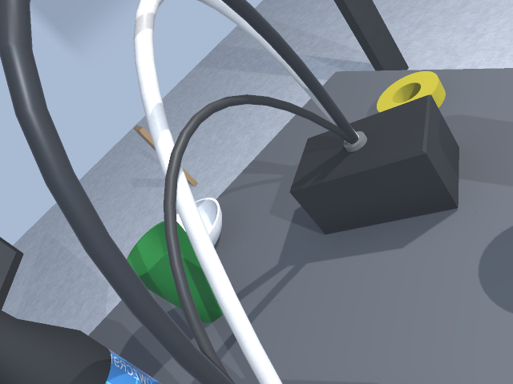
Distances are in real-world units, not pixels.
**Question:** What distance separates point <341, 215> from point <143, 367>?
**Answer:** approx 26.1 cm

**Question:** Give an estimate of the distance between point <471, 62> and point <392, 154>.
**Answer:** I'd say 180.3 cm.

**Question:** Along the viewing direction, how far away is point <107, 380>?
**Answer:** Point <107, 380> sits about 29.0 cm away.

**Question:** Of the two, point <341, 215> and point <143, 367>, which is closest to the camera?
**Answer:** Closer: point <341, 215>

